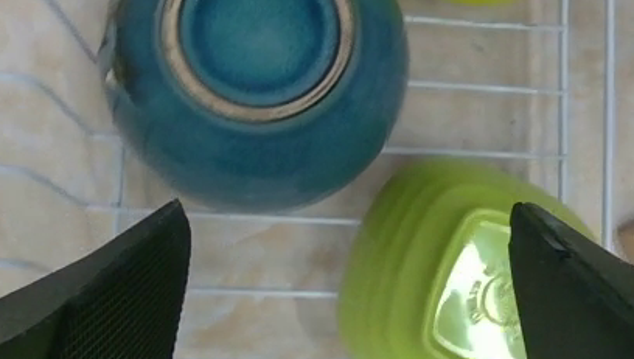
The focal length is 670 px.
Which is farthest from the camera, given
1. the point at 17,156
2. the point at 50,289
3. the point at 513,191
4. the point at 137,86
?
the point at 17,156

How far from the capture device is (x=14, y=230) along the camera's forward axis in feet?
0.977

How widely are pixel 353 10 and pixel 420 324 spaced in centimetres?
11.1

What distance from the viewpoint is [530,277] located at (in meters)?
0.132

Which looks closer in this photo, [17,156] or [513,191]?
[513,191]

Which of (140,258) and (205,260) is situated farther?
(205,260)

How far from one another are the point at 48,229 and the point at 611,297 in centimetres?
25.9

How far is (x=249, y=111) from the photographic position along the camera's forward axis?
21.3 cm

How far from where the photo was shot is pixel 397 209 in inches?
10.28

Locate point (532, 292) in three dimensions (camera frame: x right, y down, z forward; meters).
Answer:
(0.042, 0.022, 0.131)

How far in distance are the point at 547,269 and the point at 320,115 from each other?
0.113 m

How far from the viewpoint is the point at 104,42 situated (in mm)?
234

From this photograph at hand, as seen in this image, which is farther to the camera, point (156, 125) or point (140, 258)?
point (156, 125)

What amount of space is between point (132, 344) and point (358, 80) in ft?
0.430

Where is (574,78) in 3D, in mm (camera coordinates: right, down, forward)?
(126, -49, 319)

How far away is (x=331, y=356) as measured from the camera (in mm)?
308

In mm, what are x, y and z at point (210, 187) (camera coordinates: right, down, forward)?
(-37, 2, 237)

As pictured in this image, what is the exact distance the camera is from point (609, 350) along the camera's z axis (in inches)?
3.64

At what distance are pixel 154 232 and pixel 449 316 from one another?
0.140 metres

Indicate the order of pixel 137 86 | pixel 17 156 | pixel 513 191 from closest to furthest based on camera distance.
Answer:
pixel 137 86 → pixel 513 191 → pixel 17 156

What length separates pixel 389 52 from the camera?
0.232 metres

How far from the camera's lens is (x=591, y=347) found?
0.100 metres

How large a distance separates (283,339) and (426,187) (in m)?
0.101
